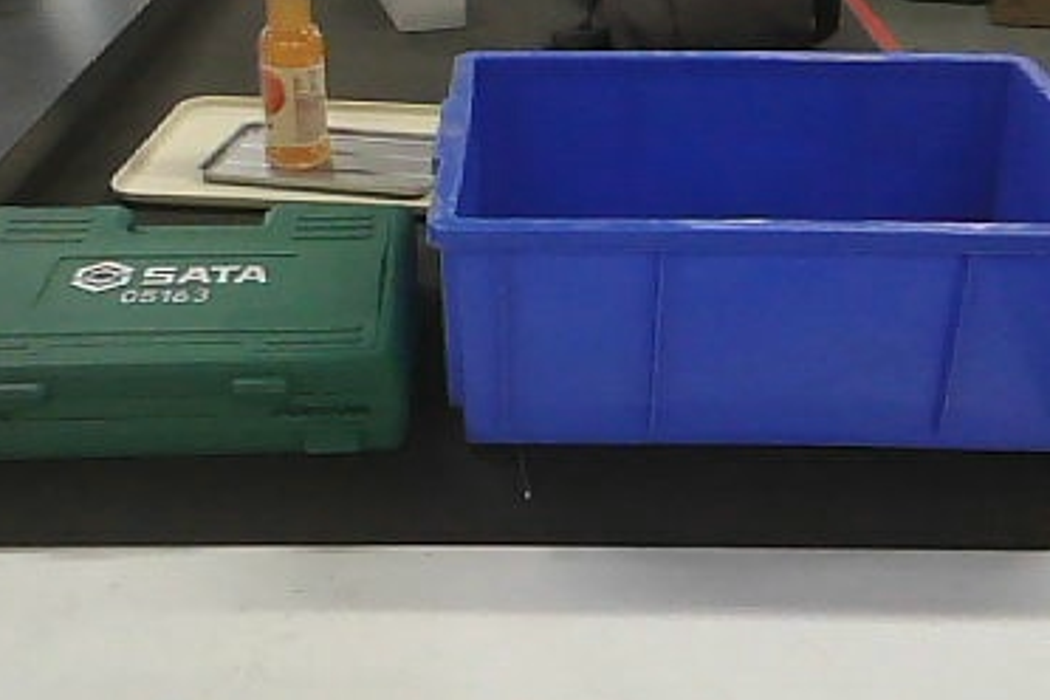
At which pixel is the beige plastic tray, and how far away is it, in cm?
(173, 165), 138.0 cm
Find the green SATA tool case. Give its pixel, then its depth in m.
(26, 334), 0.945 m
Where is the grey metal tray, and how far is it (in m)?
(399, 165), 1.384 m
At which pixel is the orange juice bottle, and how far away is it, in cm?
(292, 69), 132.2 cm
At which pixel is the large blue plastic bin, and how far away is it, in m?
(673, 252), 0.864 m
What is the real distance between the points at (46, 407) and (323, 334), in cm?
18.7
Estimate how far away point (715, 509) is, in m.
0.919
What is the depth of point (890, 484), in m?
0.931
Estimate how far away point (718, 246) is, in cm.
85.8
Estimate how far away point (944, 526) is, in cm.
92.2
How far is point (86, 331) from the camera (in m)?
0.949
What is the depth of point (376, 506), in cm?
92.3
